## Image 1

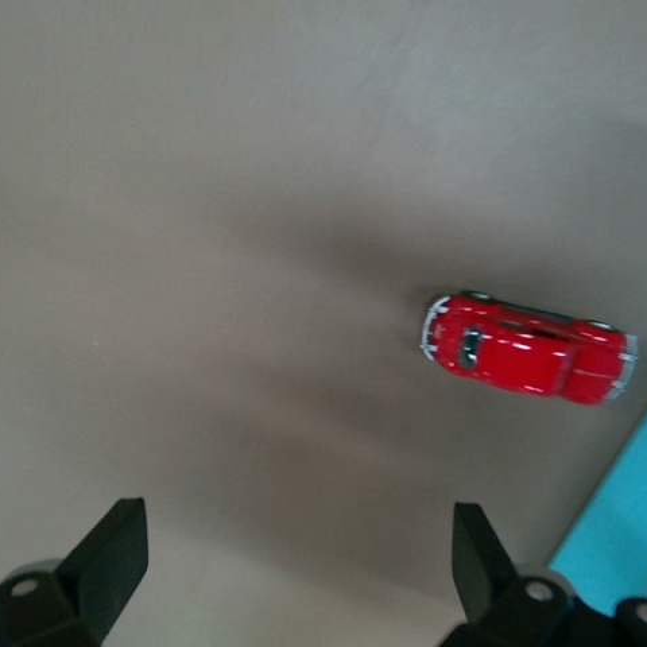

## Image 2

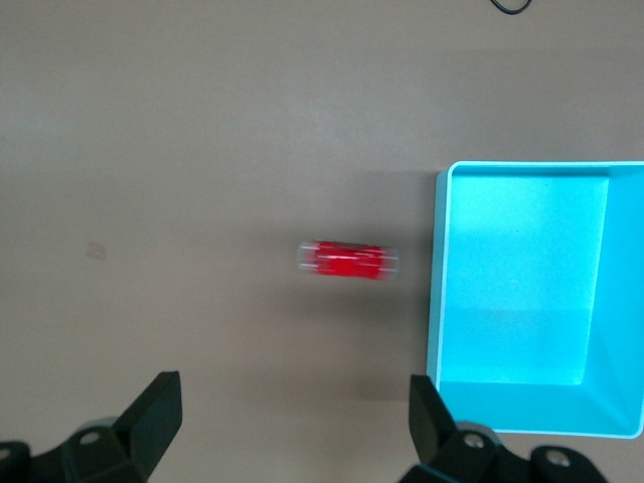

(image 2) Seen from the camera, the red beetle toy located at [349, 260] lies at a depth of 49.4 centimeters.
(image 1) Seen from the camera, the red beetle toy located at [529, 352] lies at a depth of 26.3 centimeters.
